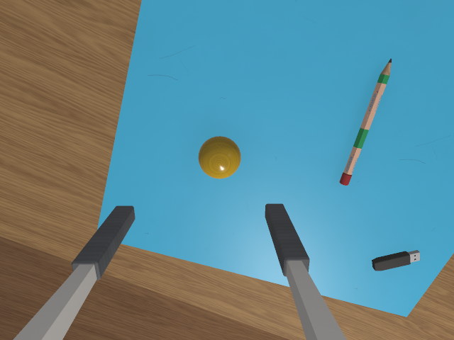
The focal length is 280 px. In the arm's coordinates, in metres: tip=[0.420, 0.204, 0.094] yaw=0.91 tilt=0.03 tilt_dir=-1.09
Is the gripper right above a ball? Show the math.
Ball: pixel (219, 157)
Going straight down, the gripper lands at: (211, 143)
Error right in the picture ≈ 0.007 m
Error up in the picture ≈ -0.009 m
Picture right, in the arm's axes = (cos(yaw), sin(yaw)) = (cos(0.91), sin(0.91)) = (0.614, 0.790)
Picture up, in the arm's axes = (-sin(yaw), cos(yaw)) = (-0.790, 0.614)
Move = error right × picture right + error up × picture up = 0.007 × (0.614, 0.790) + (-0.009) × (-0.790, 0.614) = (0.011, 0.000) m
New position = tip + move = (0.420, 0.204) + (0.011, 0.000) = (0.431, 0.204) m
Length of the move = √(0.011² + 0.000²) = 0.011 m
Lined up (within 0.02 m)? 0.011 < 0.02, so yes
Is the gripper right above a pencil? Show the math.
Pencil: pixel (366, 124)
Going straight down, the gripper lands at: (211, 143)
Error right in the picture ≈ 0.146 m
Error up in the picture ≈ 0.013 m
Picture right, in the arm's axes = (cos(yaw), sin(yaw)) = (cos(0.91), sin(0.91)) = (0.614, 0.790)
Picture up, in the arm's axes = (-sin(yaw), cos(yaw)) = (-0.790, 0.614)
Move = error right × picture right + error up × picture up = 0.146 × (0.614, 0.790) + 0.013 × (-0.790, 0.614) = (0.079, 0.123) m
New position = tip + move = (0.420, 0.204) + (0.079, 0.123) = (0.499, 0.327) m
Length of the move = √(0.079² + 0.123²) = 0.146 m
Lined up (within 0.02 m)? 0.146 ≥ 0.02, so no
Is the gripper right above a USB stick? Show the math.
USB stick: pixel (395, 260)
Going straight down, the gripper lands at: (211, 143)
Error right in the picture ≈ 0.207 m
Error up in the picture ≈ -0.144 m
Picture right, in the arm's axes = (cos(yaw), sin(yaw)) = (cos(0.91), sin(0.91)) = (0.614, 0.790)
Picture up, in the arm's axes = (-sin(yaw), cos(yaw)) = (-0.790, 0.614)
Move = error right × picture right + error up × picture up = 0.207 × (0.614, 0.790) + (-0.144) × (-0.790, 0.614) = (0.241, 0.075) m
New position = tip + move = (0.420, 0.204) + (0.241, 0.075) = (0.661, 0.279) m
Length of the move = √(0.241² + 0.075²) = 0.252 m
Lined up (within 0.02 m)? 0.252 ≥ 0.02, so no
